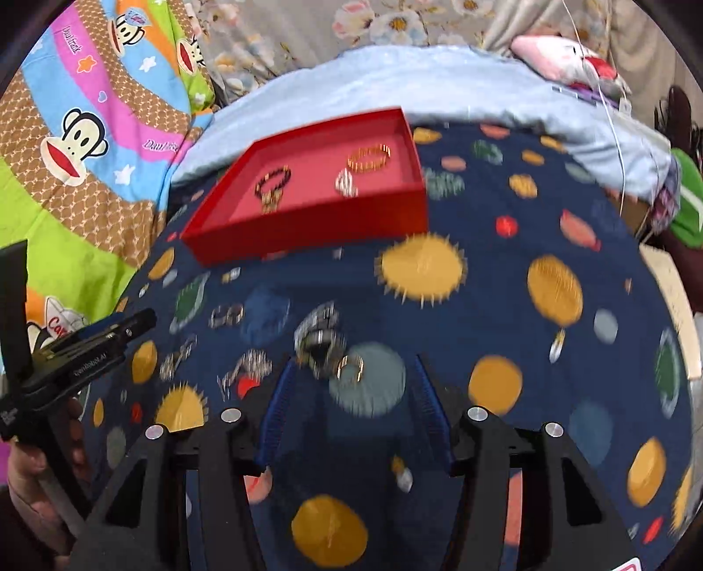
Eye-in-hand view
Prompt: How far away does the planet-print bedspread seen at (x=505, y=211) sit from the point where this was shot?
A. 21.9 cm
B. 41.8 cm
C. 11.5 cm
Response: A. 21.9 cm

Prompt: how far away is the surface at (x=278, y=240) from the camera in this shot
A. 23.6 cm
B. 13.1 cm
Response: A. 23.6 cm

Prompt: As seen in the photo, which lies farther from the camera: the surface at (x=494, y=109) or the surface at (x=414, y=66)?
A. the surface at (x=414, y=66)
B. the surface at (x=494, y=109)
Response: A. the surface at (x=414, y=66)

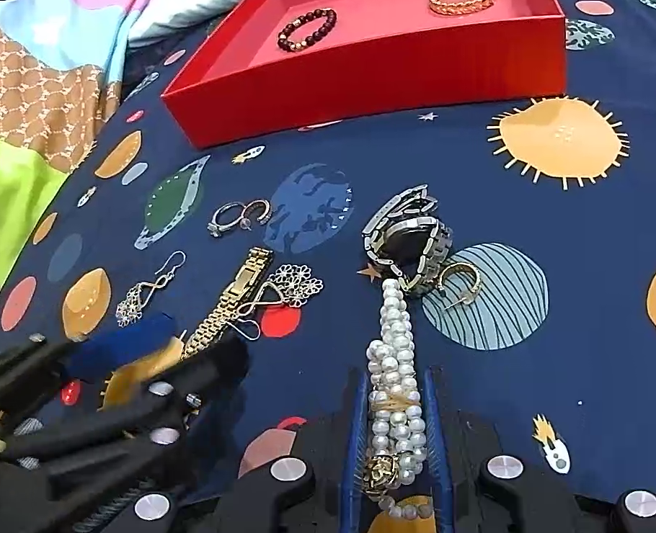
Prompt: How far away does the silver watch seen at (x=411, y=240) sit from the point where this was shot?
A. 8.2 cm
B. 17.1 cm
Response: B. 17.1 cm

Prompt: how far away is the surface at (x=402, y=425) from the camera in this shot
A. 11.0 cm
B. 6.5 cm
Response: A. 11.0 cm

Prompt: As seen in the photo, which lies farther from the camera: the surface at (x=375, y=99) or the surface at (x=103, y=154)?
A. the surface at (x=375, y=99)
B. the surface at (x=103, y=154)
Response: B. the surface at (x=103, y=154)

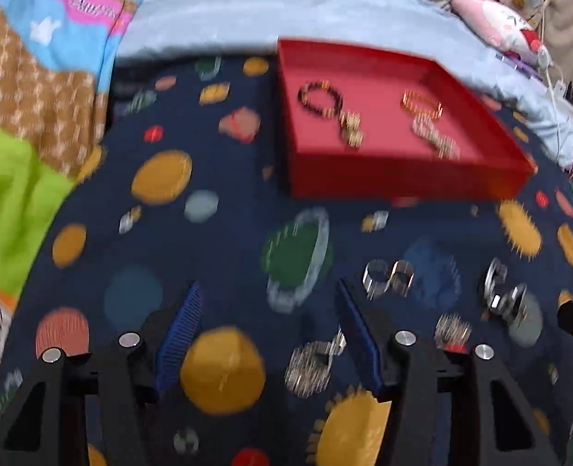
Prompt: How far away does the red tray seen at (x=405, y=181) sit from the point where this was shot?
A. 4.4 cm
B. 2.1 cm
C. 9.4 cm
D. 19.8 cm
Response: D. 19.8 cm

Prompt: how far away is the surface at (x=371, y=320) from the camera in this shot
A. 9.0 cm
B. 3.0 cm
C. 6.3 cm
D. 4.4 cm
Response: A. 9.0 cm

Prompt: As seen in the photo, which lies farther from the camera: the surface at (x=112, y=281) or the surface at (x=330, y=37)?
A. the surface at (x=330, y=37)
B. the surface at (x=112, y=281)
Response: A. the surface at (x=330, y=37)

